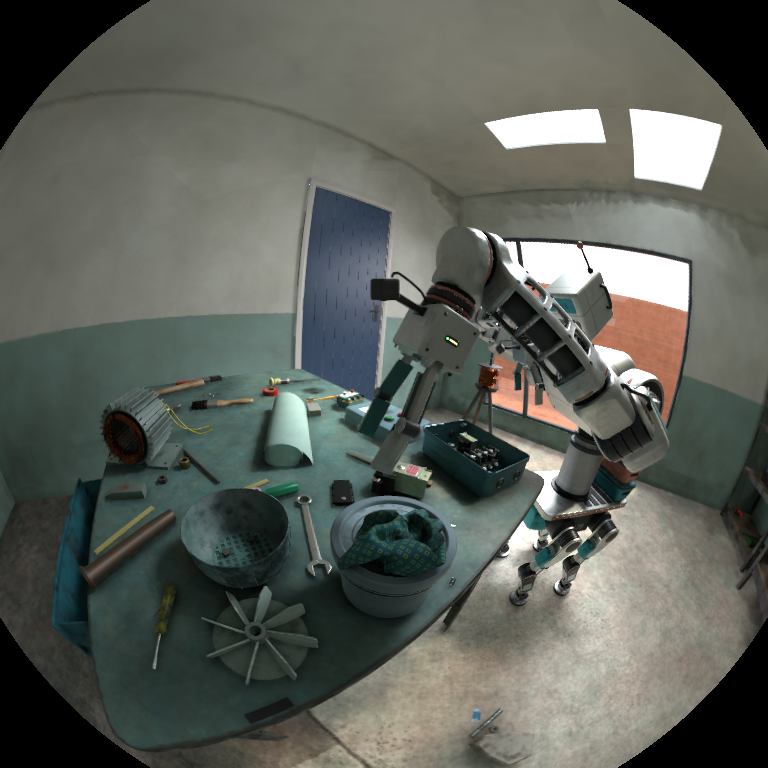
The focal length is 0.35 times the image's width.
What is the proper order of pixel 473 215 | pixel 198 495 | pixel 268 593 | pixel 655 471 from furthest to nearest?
pixel 473 215 → pixel 655 471 → pixel 198 495 → pixel 268 593

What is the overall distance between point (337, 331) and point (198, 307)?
1104mm

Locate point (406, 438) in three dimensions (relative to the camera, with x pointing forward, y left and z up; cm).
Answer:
(28.1, -2.4, -5.7)

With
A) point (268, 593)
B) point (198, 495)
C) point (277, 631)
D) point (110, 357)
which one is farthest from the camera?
point (110, 357)

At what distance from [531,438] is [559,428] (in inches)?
13.33

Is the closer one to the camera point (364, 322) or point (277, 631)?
point (277, 631)

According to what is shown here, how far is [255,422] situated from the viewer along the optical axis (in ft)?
2.366

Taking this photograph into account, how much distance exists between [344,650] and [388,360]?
2505 millimetres

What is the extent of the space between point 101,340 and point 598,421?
2086 mm

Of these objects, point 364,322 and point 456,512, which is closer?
point 456,512

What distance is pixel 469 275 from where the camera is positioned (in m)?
0.279

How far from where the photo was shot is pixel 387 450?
11.27 inches

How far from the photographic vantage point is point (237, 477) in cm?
46.8

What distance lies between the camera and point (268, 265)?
1.613 meters

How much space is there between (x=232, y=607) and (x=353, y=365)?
7.180 feet

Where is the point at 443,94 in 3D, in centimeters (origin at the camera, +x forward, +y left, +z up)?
(101.7, -39.4, 191.7)

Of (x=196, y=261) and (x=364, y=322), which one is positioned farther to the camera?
(x=364, y=322)

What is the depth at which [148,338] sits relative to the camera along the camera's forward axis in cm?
118.4

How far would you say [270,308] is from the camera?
5.635 feet

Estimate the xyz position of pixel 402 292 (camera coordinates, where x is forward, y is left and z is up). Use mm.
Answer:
(2533, -180, 892)

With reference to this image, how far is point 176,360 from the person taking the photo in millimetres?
1349

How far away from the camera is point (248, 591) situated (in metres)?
0.240

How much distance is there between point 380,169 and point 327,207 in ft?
2.455
